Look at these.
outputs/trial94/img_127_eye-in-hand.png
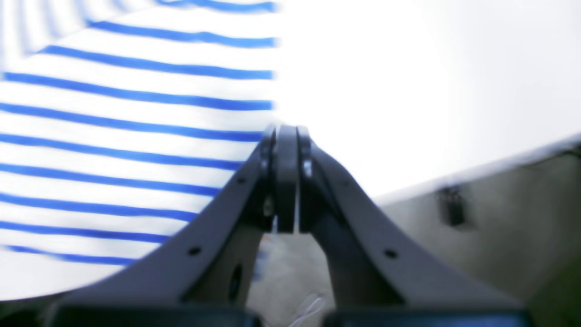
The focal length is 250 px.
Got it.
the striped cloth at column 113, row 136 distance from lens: 142 mm.
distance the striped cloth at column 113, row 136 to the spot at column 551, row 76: 302 mm.
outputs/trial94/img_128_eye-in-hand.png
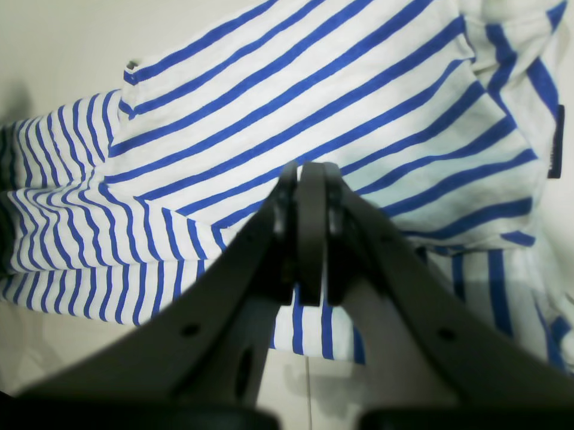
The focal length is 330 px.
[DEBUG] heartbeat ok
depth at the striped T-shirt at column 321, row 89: 187 mm.
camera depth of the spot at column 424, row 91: 160 mm.
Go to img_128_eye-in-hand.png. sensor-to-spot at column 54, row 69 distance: 304 mm.
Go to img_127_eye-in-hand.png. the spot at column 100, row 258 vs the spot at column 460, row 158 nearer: The spot at column 100, row 258.
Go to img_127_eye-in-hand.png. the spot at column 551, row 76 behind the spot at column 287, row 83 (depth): 27 mm.
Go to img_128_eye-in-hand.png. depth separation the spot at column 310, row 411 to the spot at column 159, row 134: 39 mm.
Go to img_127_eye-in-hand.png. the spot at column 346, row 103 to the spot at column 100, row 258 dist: 179 mm.
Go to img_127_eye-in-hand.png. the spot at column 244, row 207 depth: 73 mm.
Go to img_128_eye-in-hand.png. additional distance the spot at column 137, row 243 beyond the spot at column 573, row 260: 115 mm.
